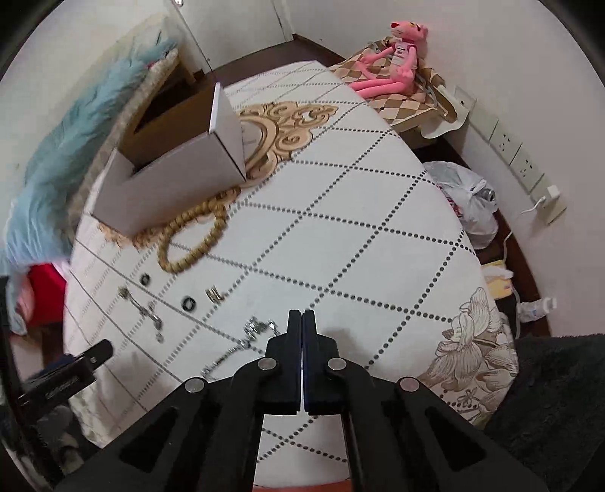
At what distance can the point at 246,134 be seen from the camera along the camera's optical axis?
259 millimetres

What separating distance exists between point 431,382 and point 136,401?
0.266 meters

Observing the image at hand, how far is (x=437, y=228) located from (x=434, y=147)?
2.248 ft

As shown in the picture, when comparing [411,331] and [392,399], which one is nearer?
[392,399]

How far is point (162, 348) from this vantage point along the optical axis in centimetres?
17.6

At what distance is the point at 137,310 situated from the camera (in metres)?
0.198

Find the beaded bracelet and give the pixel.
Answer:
(193,238)

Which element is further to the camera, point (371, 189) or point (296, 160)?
point (296, 160)

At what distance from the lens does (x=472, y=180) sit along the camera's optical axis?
1.454ft

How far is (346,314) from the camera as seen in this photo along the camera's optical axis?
154 millimetres

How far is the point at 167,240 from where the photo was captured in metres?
0.218

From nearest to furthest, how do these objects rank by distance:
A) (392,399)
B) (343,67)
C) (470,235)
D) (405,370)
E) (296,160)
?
(392,399), (405,370), (296,160), (470,235), (343,67)

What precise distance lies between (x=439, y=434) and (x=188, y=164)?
23.9 cm

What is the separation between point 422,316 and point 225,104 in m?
0.277

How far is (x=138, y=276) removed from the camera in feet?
0.706

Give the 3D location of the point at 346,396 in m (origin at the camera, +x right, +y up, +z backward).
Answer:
(0.015, -0.044, -0.063)

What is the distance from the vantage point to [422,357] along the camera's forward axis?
0.427 feet

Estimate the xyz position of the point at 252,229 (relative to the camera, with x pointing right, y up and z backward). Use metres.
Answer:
(-0.042, 0.024, -0.199)
